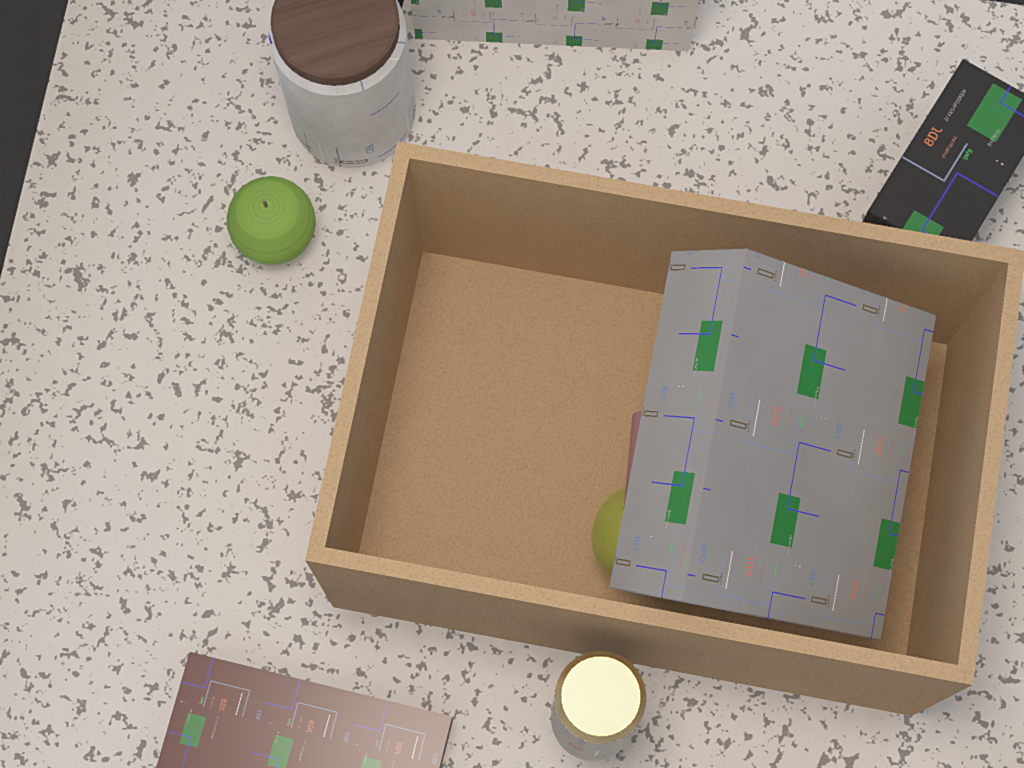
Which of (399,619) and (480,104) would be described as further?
(480,104)

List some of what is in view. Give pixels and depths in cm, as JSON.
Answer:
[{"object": "can", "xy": [597, 705], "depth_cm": 109.4}, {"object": "box", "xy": [773, 443], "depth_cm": 108.0}]

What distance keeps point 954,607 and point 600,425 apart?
28.0 centimetres

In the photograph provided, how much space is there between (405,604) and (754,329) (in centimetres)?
28.1

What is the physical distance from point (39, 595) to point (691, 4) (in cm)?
58.3

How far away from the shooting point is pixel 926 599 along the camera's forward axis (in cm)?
119.6

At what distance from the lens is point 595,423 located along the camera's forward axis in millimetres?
1274

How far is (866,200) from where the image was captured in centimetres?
131.9

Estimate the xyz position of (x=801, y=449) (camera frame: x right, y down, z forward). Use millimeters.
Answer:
(166, 38, 1093)

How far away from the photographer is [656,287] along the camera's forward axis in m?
1.29

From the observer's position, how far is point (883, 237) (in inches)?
44.56

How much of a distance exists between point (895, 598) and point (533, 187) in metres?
0.36

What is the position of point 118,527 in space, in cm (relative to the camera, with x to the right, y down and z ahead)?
(-26.0, 9.5, 125.9)

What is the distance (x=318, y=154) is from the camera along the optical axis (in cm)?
131.3

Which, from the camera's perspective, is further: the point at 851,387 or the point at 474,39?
the point at 474,39

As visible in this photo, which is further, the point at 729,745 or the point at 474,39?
the point at 474,39

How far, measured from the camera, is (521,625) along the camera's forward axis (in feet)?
3.82

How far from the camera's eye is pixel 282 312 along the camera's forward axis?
1.30 m
